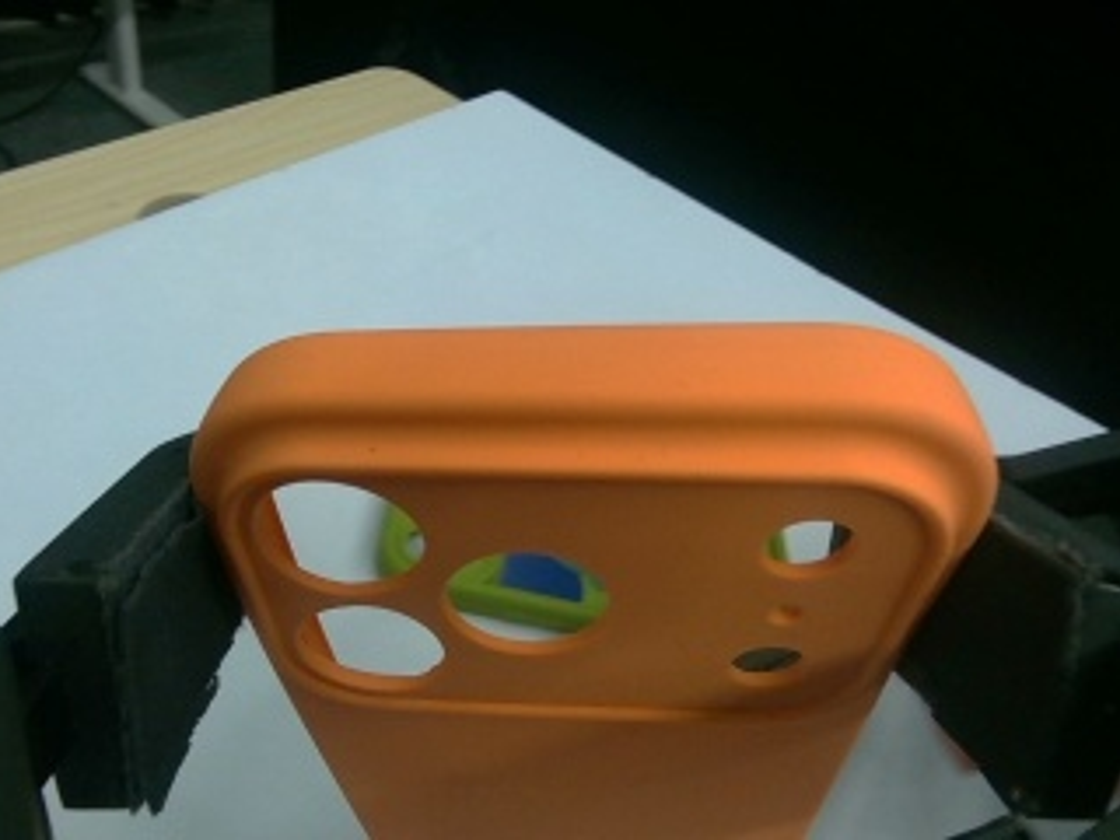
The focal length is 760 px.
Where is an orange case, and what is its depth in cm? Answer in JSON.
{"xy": [621, 446], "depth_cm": 6.1}
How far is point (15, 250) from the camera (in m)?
0.357
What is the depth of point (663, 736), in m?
0.088
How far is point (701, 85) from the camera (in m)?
0.946
